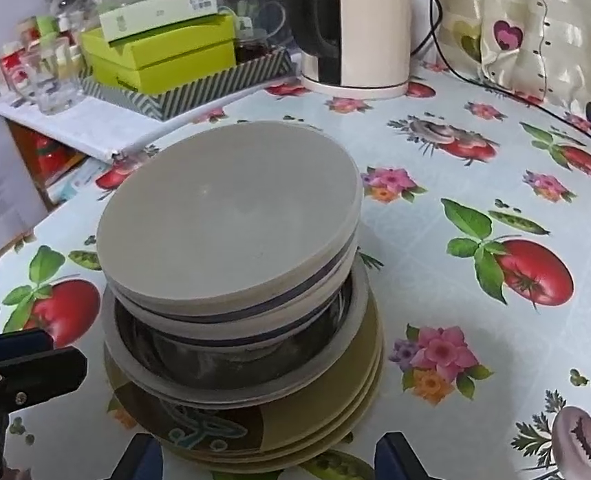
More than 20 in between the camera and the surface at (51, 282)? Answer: No
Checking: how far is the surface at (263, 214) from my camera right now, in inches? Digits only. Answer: 6.6
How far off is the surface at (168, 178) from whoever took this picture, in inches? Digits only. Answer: 7.5
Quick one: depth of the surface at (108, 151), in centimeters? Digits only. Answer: 45.3
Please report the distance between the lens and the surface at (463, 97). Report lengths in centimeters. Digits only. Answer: 52.9
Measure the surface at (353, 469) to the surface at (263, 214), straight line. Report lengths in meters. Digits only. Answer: 0.128
